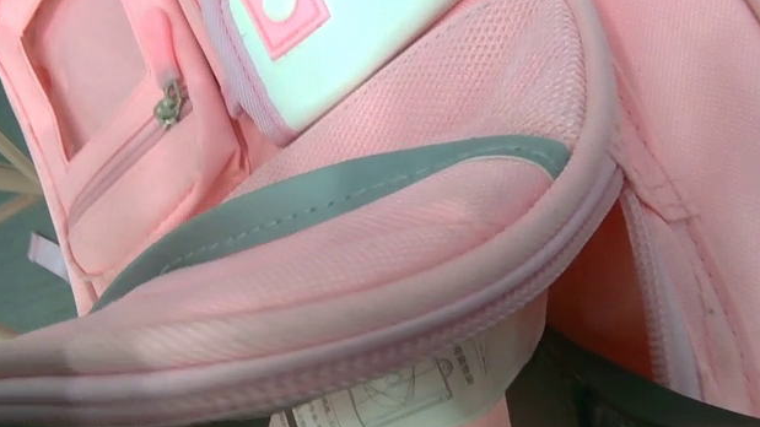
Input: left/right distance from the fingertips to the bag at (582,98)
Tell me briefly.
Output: Looks like 1.5 in to the right.
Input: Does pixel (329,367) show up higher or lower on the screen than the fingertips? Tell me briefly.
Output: Pixel (329,367) is lower in the 2D image.
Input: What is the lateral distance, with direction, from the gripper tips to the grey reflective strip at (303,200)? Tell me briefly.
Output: 0.6 in to the left to line up with the grey reflective strip at (303,200).
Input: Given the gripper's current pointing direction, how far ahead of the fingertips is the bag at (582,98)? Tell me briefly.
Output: Close to 0.3 in.
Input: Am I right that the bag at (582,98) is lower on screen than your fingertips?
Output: No.
